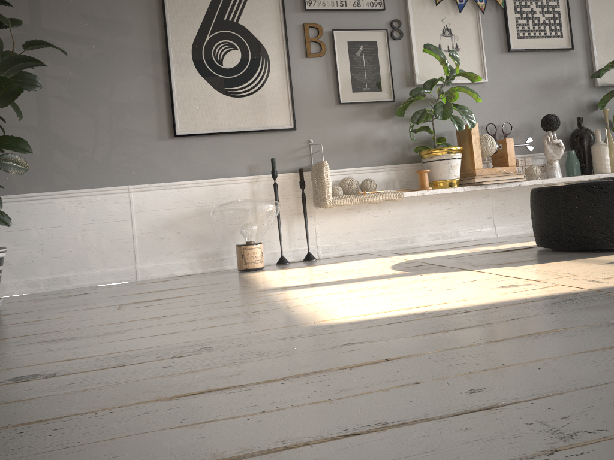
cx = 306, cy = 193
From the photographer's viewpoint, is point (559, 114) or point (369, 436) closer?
point (369, 436)

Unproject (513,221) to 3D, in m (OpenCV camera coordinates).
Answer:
(1.56, 0.21, 4.00)

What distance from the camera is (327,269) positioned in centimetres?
292

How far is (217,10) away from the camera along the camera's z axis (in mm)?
3525

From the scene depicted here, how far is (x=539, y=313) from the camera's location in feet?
4.65

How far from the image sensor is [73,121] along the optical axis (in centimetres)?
330

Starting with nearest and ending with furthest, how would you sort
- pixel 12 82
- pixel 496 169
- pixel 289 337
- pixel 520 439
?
pixel 520 439, pixel 289 337, pixel 12 82, pixel 496 169

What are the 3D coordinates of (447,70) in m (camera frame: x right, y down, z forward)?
(0.92, -0.81, 3.48)

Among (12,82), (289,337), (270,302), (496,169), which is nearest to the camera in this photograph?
(289,337)

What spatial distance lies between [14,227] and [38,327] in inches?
58.1

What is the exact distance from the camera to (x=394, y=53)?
3.84m

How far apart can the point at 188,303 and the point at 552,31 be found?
355 cm

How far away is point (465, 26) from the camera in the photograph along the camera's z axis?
3966 mm

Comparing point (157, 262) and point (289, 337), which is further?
point (157, 262)

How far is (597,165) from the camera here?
3891mm

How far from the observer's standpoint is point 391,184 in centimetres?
378

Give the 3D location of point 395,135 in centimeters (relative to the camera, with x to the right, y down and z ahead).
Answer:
(63, -42, 381)

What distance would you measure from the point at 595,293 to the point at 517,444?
1.08 meters

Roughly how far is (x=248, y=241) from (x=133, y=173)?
2.88 ft

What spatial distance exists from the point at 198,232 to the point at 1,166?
1197 millimetres

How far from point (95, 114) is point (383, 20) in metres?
2.09

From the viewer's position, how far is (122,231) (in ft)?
10.9

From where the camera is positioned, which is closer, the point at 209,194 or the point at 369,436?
the point at 369,436
